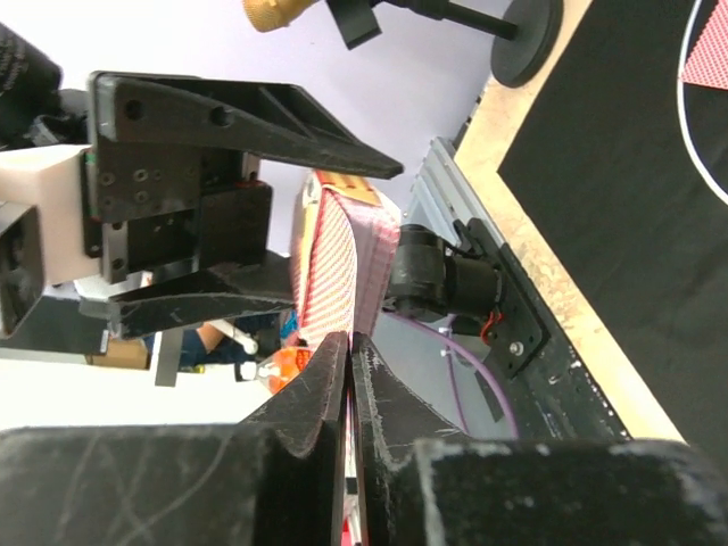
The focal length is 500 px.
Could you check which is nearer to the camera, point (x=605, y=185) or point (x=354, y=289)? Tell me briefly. Of point (x=605, y=185) and point (x=354, y=289), the one in front from the camera's view is point (x=354, y=289).
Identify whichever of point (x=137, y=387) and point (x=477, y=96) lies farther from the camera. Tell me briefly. Checking point (x=137, y=387) against point (x=477, y=96), the farther from the camera turns out to be point (x=137, y=387).
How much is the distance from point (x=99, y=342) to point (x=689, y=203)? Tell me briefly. The estimated distance from point (x=689, y=203) to point (x=99, y=342) is 1202 millimetres.
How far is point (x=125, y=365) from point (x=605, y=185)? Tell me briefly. The real-world distance between point (x=125, y=365) and point (x=605, y=185) is approximately 2956 millimetres.
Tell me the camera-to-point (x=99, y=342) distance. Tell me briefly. Along the camera's viewing axis, point (x=99, y=342) is 1160 millimetres out.
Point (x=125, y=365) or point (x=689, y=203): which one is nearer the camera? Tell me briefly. Of the two, point (x=125, y=365) and point (x=689, y=203), the one nearest the camera is point (x=689, y=203).
